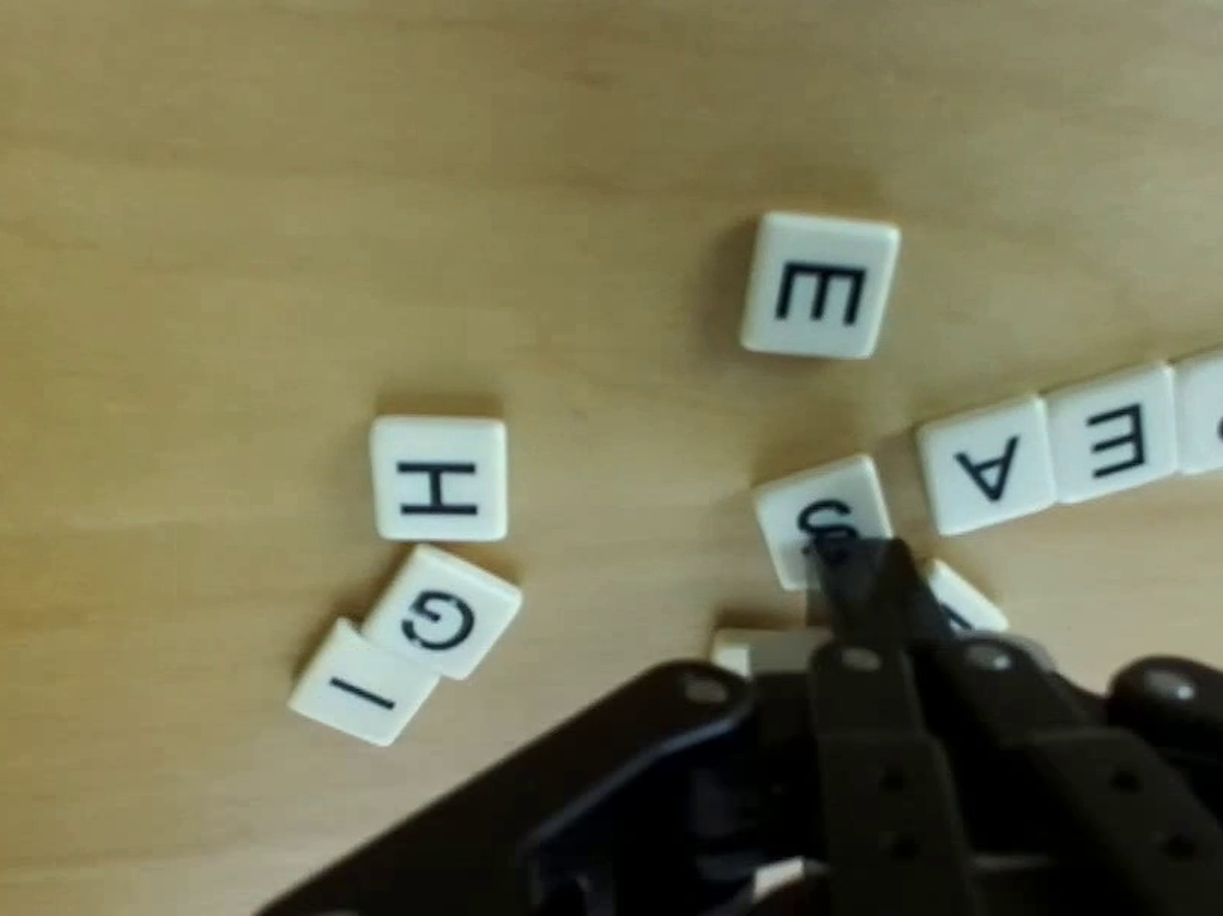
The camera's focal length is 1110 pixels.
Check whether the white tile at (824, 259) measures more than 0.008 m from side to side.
yes

